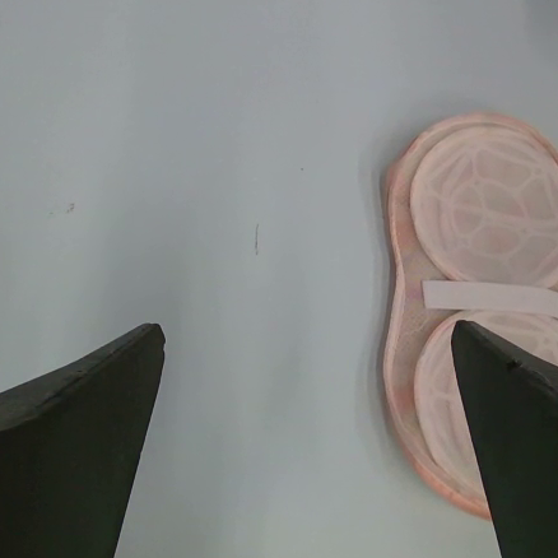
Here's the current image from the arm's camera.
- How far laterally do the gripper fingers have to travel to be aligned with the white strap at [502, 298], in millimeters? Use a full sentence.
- Measured sideways from the fingers, the position of the white strap at [502, 298] is 152 mm right.
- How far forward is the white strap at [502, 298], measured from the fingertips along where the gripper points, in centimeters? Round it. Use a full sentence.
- The remaining forward travel before the fingers are even with the white strap at [502, 298] is 15 cm.
